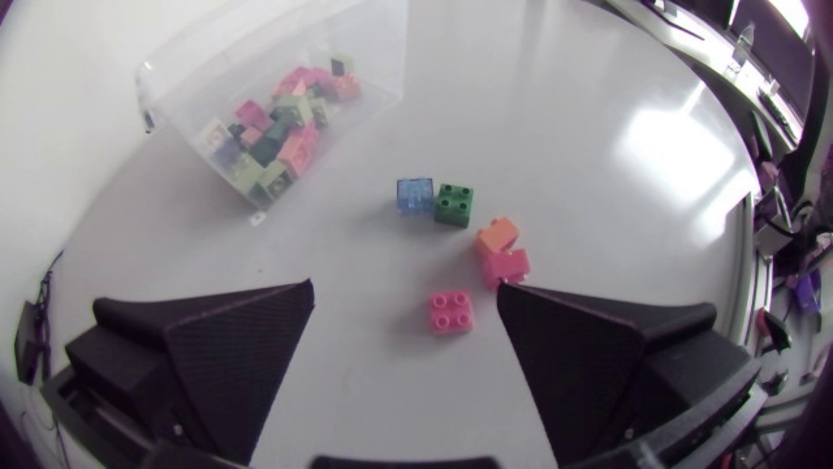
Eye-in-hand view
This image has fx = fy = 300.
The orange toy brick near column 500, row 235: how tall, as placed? ~3 cm
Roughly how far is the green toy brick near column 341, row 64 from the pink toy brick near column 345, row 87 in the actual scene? ~3 cm
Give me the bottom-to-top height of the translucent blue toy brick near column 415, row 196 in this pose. ~3 cm
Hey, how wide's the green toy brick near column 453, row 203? ~3 cm
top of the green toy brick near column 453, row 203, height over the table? ~2 cm
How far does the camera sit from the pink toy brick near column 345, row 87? ~28 cm
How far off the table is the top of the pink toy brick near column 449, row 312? ~2 cm
